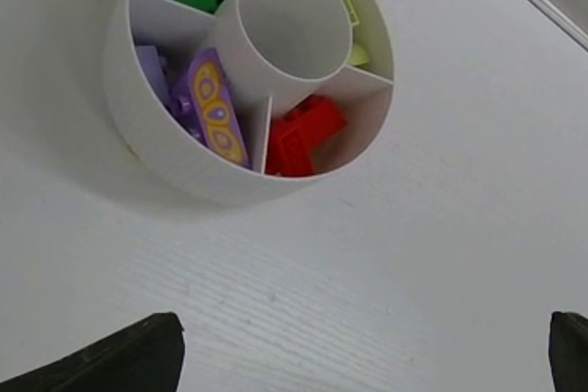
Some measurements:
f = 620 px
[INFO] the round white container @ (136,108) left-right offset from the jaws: left: 114 mm
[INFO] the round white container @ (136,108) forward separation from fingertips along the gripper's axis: 163 mm
